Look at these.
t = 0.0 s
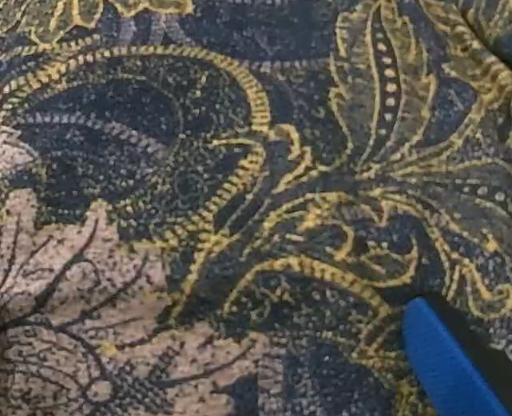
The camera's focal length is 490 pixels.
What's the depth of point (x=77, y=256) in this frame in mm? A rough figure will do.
106 mm.
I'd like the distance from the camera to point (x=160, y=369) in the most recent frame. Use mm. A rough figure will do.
97 mm.
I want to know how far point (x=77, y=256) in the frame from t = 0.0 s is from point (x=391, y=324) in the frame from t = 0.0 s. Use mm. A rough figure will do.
73 mm.
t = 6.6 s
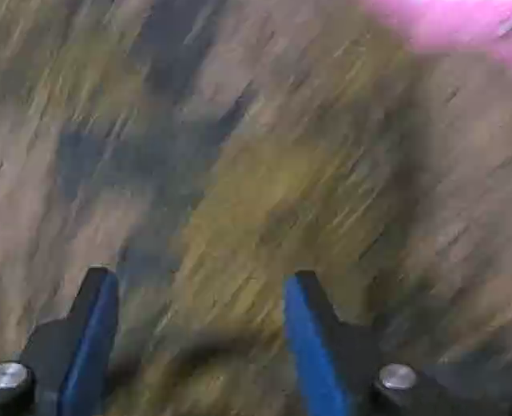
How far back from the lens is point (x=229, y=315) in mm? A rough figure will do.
162 mm.
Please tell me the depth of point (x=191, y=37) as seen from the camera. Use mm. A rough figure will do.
223 mm.
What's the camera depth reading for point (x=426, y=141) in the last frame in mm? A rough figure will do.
167 mm.
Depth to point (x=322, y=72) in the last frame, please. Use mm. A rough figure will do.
205 mm.
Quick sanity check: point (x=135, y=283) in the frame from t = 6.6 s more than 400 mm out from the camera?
No.
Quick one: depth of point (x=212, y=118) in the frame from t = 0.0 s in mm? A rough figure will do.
128 mm.
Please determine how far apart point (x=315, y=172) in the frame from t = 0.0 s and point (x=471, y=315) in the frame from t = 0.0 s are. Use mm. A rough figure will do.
54 mm.
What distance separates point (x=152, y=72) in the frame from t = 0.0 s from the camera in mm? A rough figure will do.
132 mm.
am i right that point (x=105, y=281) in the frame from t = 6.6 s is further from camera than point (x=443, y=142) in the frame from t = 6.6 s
No.
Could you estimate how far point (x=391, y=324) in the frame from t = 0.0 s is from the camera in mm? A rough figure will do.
108 mm.
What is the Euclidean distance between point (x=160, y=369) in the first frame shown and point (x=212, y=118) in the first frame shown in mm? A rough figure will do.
66 mm.
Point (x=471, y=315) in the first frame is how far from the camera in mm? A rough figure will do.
108 mm.
